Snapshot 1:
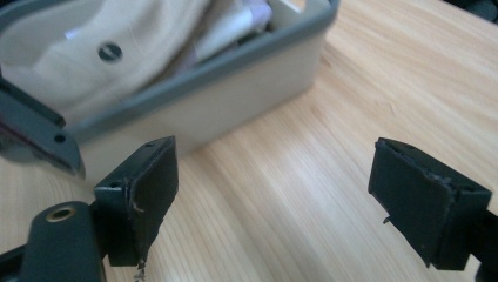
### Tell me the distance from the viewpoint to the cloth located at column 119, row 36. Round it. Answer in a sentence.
Seen from the camera, the cloth located at column 119, row 36 lies at a depth of 8 in.

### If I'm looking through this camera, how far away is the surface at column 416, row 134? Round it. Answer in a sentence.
Relative to the camera, the surface at column 416, row 134 sits at a depth of 9 in.

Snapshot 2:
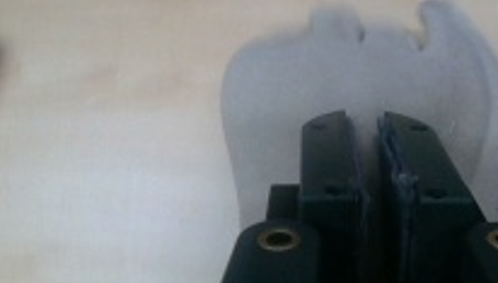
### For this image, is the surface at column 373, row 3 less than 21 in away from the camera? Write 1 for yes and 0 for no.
1

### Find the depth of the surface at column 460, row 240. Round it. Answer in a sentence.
The camera's distance to the surface at column 460, row 240 comes out to 3 in.

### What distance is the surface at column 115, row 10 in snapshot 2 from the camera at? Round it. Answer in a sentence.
The estimated depth of the surface at column 115, row 10 in snapshot 2 from the camera is 11 in.

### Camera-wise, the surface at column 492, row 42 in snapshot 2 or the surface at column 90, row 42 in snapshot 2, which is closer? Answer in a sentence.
Of the surface at column 492, row 42 in snapshot 2 and the surface at column 90, row 42 in snapshot 2, the camera is closer to the surface at column 492, row 42 in snapshot 2.

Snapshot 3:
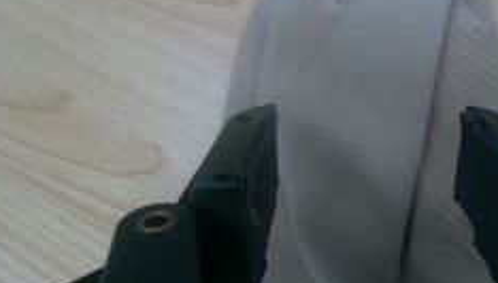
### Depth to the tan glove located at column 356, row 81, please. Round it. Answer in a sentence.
Seen from the camera, the tan glove located at column 356, row 81 lies at a depth of 5 in.

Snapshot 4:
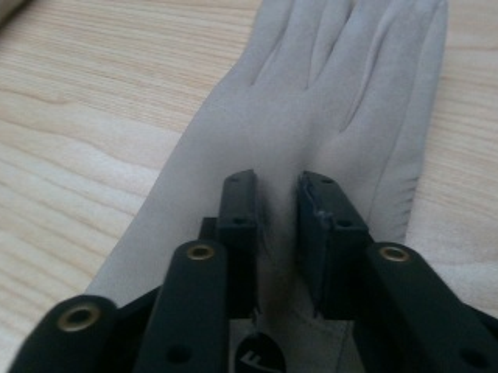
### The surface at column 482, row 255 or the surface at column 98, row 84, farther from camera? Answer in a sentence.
Of the surface at column 482, row 255 and the surface at column 98, row 84, the camera is farther from the surface at column 98, row 84.

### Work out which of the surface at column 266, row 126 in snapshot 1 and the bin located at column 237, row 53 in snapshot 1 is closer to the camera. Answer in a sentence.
Of the bin located at column 237, row 53 in snapshot 1 and the surface at column 266, row 126 in snapshot 1, the one nearer the lens is the bin located at column 237, row 53 in snapshot 1.

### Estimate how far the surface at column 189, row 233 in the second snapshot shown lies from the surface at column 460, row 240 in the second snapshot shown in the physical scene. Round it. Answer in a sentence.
From the surface at column 460, row 240 in the second snapshot shown to the surface at column 189, row 233 in the second snapshot shown it is 6 in.

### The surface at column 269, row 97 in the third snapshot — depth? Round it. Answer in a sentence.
In camera coordinates, the surface at column 269, row 97 in the third snapshot has a depth of 5 in.

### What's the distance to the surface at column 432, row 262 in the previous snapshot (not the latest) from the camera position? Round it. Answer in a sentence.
The z-distance from the camera to the surface at column 432, row 262 in the previous snapshot (not the latest) is 4 in.

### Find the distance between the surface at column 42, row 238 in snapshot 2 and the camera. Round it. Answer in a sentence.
The camera is separated from the surface at column 42, row 238 in snapshot 2 by 9 in.

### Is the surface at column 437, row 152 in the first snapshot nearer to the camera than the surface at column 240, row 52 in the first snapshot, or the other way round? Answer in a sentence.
Checking the surface at column 240, row 52 in the first snapshot against the surface at column 437, row 152 in the first snapshot, the one with less depth is the surface at column 240, row 52 in the first snapshot.

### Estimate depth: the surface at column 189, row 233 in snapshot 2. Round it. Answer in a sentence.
Looking through the camera, the surface at column 189, row 233 in snapshot 2 is about 8 in away.

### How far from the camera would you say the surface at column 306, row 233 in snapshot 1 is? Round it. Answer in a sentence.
The surface at column 306, row 233 in snapshot 1 lies at roughly 7 in from the camera.

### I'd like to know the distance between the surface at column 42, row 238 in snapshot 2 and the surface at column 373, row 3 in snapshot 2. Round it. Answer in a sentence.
A straight line from the surface at column 42, row 238 in snapshot 2 to the surface at column 373, row 3 in snapshot 2 would be 7 in long.

